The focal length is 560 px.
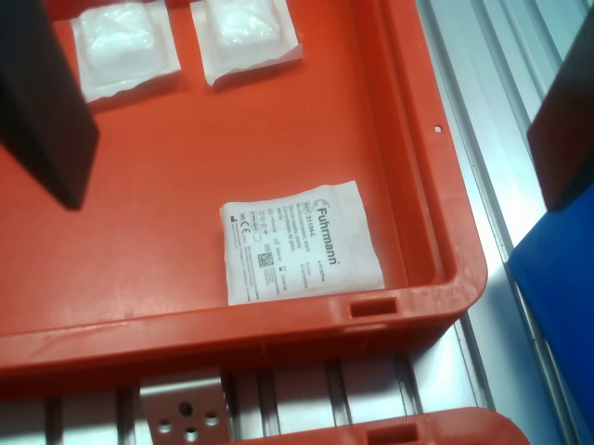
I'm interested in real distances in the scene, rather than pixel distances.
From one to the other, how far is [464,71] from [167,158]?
221mm

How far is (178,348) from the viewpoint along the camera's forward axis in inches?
10.02

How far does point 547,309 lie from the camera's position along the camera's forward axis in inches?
12.49

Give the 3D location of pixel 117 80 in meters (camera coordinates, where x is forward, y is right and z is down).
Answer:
(0.397, -0.125, -0.095)

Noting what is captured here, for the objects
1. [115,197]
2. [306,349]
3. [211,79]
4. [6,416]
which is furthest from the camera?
[211,79]

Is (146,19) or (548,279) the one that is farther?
(146,19)

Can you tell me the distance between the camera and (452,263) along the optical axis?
270 millimetres

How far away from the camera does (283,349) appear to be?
0.283m

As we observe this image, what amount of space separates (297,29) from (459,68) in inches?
4.84

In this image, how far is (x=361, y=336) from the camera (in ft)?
0.911

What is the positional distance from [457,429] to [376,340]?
0.065 meters

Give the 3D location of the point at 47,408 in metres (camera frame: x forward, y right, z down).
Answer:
(0.315, -0.138, 0.106)

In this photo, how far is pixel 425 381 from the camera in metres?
0.322

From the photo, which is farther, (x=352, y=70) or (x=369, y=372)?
(x=352, y=70)

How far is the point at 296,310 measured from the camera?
0.851ft

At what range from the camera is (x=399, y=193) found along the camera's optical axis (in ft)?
1.120

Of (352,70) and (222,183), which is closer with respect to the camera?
(222,183)

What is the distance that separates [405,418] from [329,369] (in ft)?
0.290

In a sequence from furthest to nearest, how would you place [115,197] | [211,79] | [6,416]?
[211,79], [115,197], [6,416]

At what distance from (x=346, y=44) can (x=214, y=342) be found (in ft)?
0.846

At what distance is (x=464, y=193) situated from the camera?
283 millimetres

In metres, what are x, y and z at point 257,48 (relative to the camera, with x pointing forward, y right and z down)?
(0.395, -0.028, -0.117)

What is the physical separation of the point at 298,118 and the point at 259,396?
0.187 m
